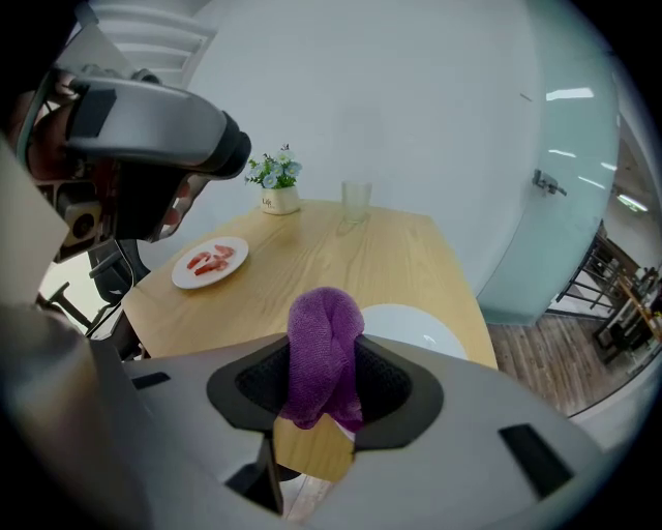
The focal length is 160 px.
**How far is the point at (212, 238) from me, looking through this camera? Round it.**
34cm

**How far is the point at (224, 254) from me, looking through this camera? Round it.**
27cm

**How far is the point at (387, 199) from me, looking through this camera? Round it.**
74cm

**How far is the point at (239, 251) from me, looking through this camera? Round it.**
28cm

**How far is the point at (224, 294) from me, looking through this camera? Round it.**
21cm

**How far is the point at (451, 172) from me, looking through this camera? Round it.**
56cm

